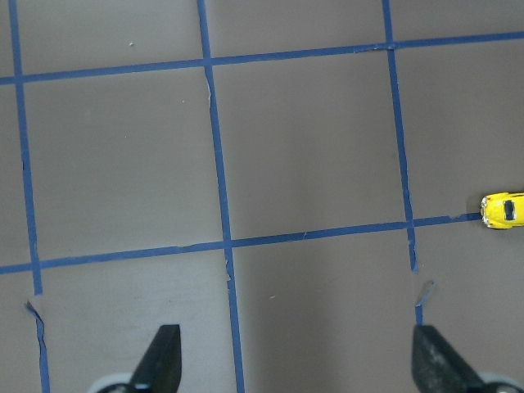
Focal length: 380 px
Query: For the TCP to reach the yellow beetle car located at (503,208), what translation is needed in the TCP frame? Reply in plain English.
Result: The yellow beetle car located at (503,208) is 11.5 inches to the right, 0.4 inches up and 12.7 inches forward.
